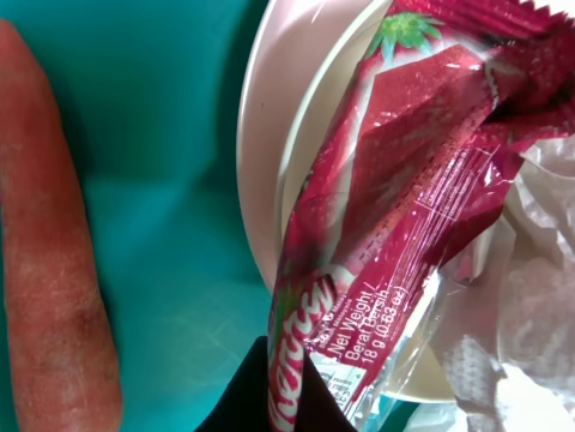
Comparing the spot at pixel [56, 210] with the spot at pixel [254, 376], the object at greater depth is the spot at pixel [56, 210].
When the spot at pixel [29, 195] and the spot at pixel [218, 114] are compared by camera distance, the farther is the spot at pixel [218, 114].
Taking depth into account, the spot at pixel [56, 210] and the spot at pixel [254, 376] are 7.3 cm apart.
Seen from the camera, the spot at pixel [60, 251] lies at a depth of 10.5 cm.
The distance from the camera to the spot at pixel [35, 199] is 10.1 cm.
